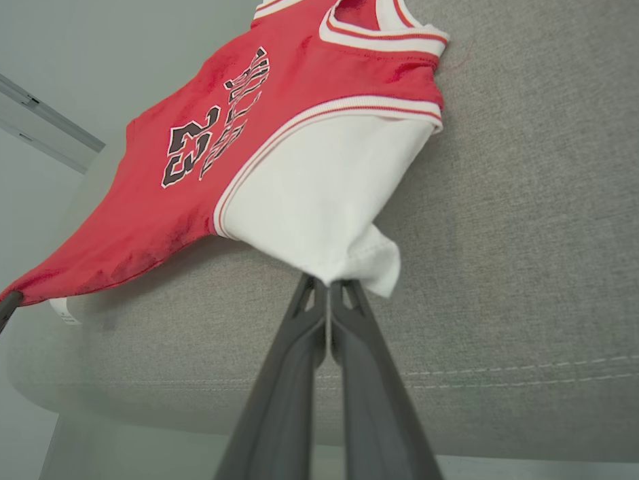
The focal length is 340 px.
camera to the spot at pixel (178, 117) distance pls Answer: Approximately 0.387 metres
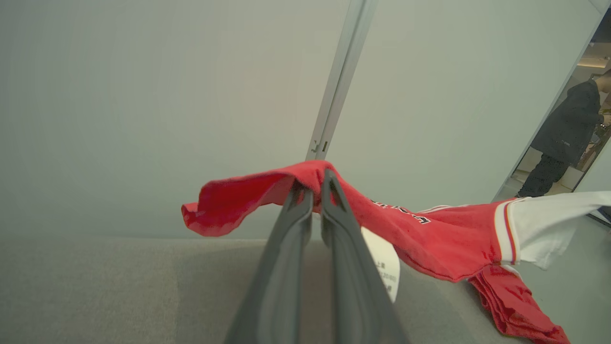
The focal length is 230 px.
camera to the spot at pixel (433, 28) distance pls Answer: Approximately 0.636 metres
